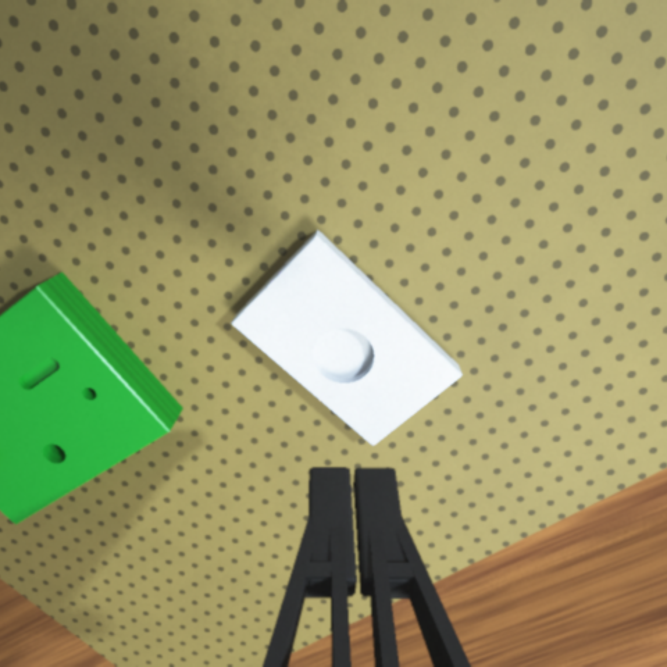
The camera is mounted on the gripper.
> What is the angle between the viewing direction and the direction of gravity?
24 degrees
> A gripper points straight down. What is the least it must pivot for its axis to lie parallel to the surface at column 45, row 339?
90 degrees
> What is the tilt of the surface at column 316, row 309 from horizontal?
0 degrees
